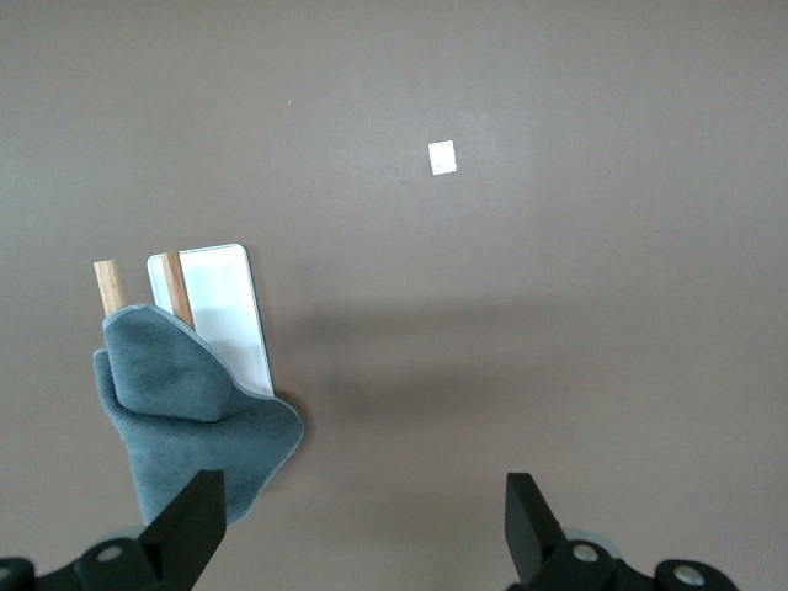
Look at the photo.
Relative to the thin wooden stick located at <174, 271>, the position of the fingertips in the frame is lower.
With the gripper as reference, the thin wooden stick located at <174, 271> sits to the left.
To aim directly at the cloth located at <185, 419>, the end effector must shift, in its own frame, down.
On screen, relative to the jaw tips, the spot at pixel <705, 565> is lower.
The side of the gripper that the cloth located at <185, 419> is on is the left.
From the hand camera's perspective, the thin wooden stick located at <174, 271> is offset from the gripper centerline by 6.6 cm up.
